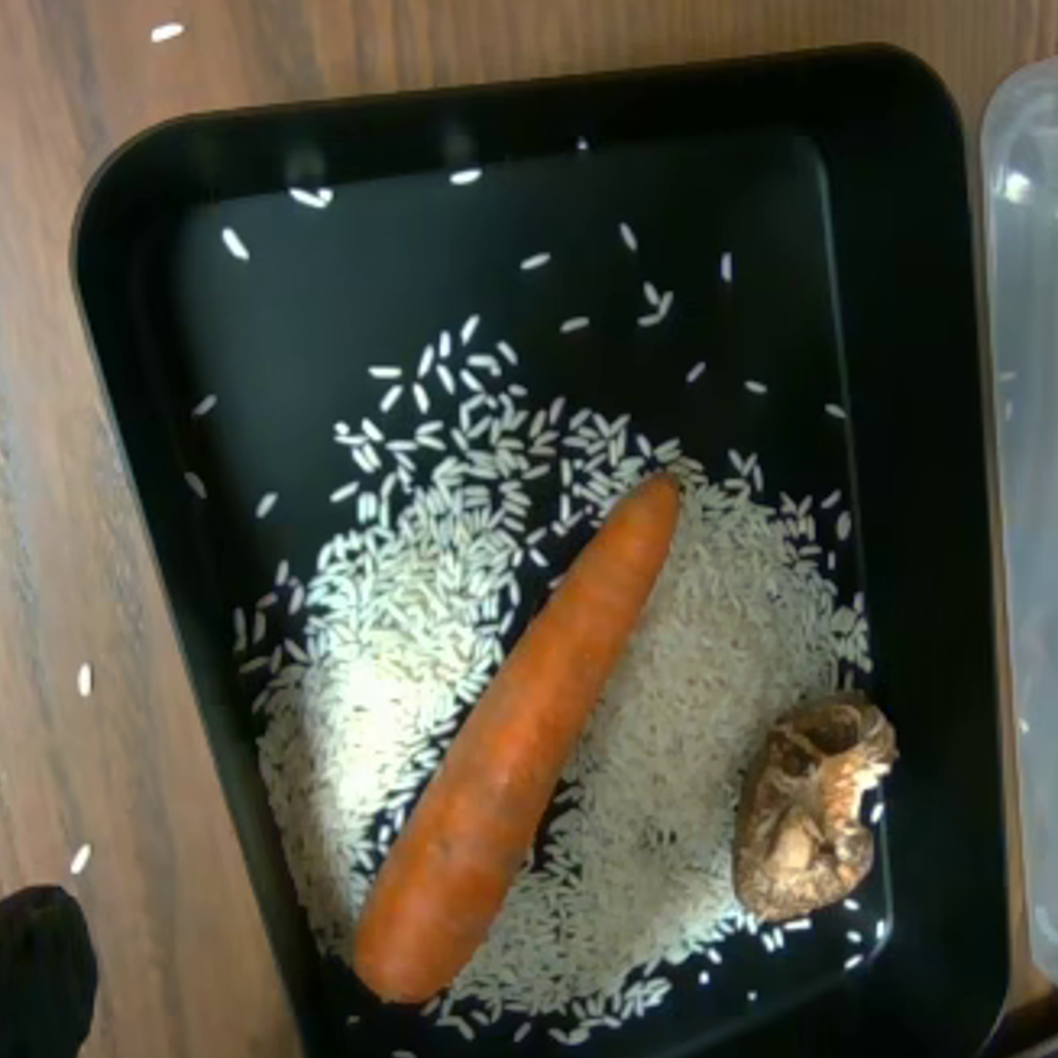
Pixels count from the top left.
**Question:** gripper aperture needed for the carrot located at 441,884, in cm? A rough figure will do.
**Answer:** Approximately 2cm.

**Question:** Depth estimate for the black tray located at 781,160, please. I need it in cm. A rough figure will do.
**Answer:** Approximately 26cm.

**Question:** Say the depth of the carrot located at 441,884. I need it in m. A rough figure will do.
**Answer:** Approximately 0.23m.

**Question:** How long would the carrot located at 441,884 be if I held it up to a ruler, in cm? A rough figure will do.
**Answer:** Approximately 13cm.

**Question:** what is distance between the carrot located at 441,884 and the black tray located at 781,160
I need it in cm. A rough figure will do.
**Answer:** Approximately 19cm.

